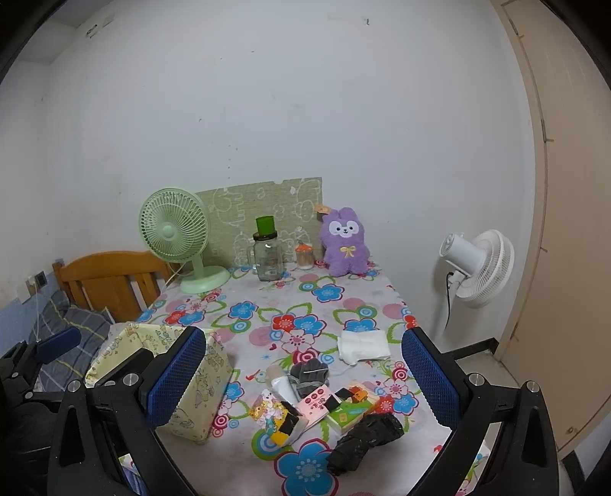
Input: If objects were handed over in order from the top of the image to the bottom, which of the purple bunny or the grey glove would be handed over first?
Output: the purple bunny
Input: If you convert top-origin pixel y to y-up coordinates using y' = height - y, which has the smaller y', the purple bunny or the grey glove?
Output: the grey glove
